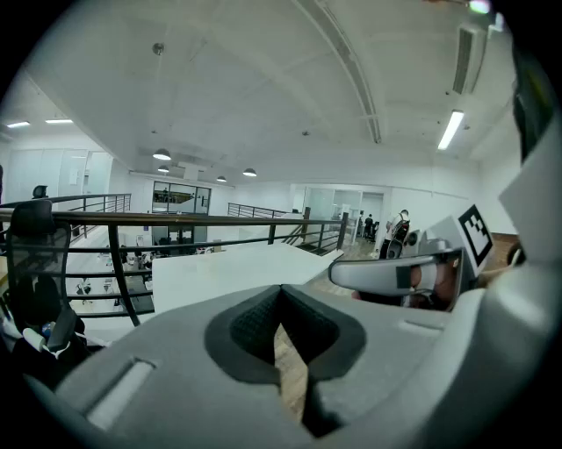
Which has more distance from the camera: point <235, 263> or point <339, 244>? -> That would be point <339, 244>.
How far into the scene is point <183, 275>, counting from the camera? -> I'd say 57.3 centimeters.
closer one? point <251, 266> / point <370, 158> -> Going with point <251, 266>.
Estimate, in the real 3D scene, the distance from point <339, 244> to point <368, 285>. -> About 422.6 centimeters.
